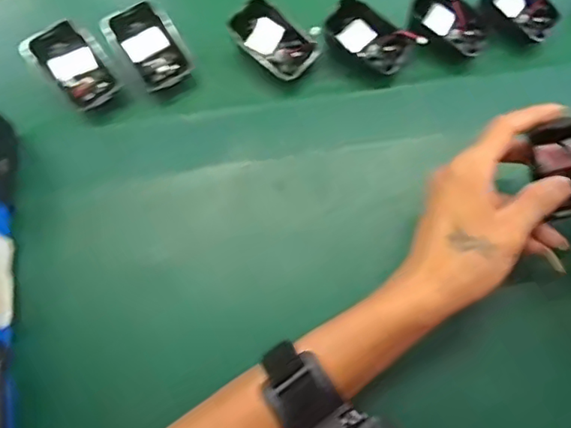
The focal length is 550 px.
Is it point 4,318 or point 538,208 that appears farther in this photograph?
point 4,318

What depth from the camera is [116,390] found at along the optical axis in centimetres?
39.9

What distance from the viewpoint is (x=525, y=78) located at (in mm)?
462

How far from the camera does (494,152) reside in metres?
0.327

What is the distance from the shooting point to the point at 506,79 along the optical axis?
46.0cm

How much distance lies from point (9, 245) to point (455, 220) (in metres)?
0.300

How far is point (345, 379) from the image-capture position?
325mm

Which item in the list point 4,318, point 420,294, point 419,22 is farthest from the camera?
point 419,22

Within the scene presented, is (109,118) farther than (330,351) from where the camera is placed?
Yes

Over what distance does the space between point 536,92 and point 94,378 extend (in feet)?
1.376

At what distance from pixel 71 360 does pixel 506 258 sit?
0.954ft

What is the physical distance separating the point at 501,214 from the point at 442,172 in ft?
0.145

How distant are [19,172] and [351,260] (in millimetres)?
259

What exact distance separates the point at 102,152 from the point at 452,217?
28.1 centimetres

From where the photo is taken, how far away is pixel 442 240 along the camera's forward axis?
0.328 meters

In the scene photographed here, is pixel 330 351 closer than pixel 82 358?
Yes

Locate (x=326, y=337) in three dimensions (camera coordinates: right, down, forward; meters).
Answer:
(0.026, 0.072, 0.333)

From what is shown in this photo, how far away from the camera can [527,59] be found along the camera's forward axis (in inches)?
17.93

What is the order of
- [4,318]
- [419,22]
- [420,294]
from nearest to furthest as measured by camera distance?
[420,294]
[4,318]
[419,22]

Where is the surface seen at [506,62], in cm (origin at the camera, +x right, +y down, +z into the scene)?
(19.5, -13.3, 45.5)

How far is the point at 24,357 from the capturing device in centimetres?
39.1

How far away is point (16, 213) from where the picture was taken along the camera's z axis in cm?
42.6

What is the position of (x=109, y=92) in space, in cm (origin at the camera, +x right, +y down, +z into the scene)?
(-13.7, -9.9, 45.1)
